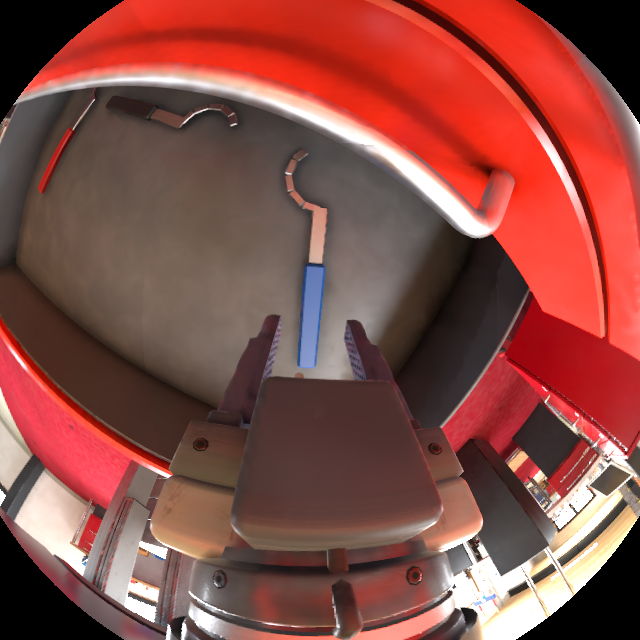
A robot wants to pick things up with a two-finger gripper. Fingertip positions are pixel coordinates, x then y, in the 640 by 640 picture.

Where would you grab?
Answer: [[148, 129], [166, 101]]

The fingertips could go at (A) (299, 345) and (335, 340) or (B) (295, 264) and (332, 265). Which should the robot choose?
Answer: B

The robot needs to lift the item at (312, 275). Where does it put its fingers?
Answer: [[293, 261], [333, 259]]

